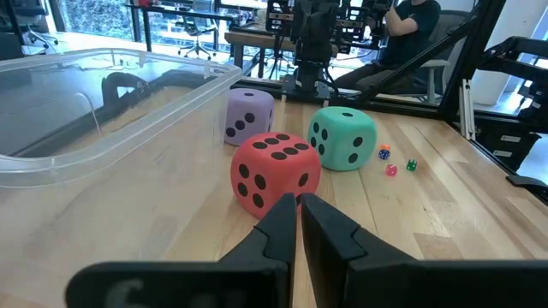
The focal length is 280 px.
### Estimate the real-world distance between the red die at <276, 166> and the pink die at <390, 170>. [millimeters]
240 millimeters

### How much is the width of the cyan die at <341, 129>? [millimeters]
106 millimeters

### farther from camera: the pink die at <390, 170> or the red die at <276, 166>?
the pink die

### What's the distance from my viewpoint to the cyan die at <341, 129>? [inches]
15.7 inches

